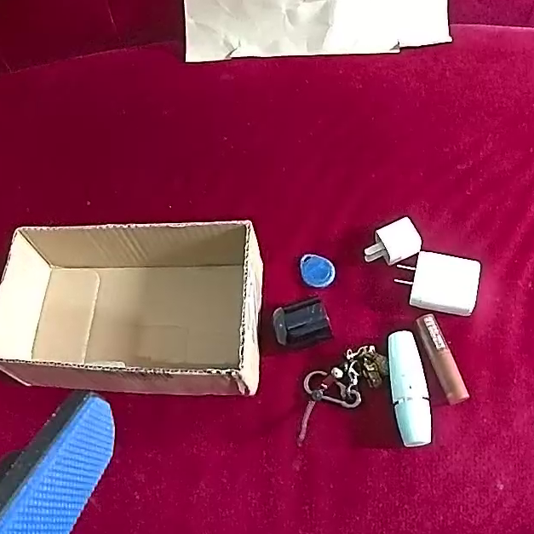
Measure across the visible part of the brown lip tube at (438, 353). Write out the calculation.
Physical size: about 7.2 cm
Edges: (421, 316), (461, 401)
Size in pixels = sqrt((461 - 421)^2 + (401 - 316)^2) = 94 px
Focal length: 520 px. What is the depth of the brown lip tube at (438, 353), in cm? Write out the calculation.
Distance = focal length * physical size / size in pixels = 520 * 7.2 / 94 = 39.8 cm
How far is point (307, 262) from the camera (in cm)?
42.9
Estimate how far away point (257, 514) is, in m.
0.343
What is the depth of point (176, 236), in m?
0.390
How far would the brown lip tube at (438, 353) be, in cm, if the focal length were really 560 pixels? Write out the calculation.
Distance = focal length * physical size / size in pixels = 560 * 7.2 / 94 = 42.9 cm
